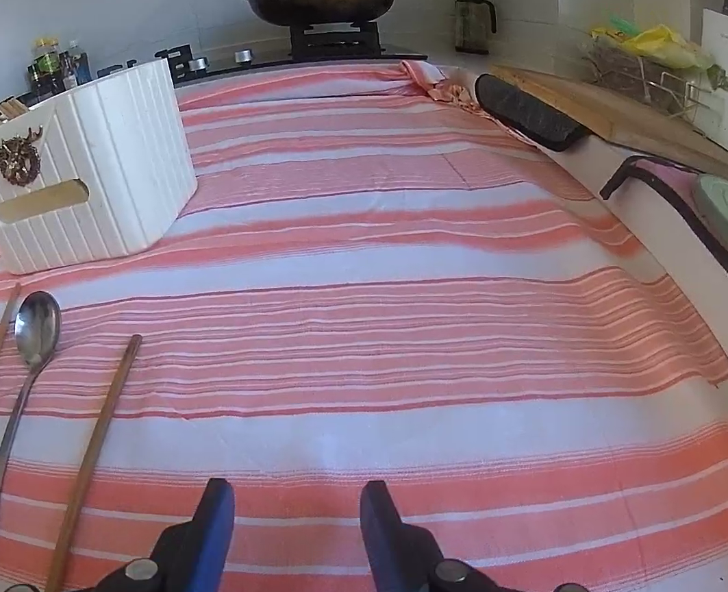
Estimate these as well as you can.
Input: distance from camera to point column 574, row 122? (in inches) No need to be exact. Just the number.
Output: 12
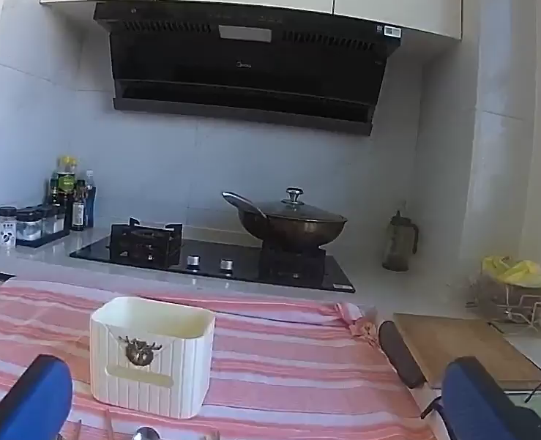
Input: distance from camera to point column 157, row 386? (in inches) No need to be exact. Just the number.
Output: 22
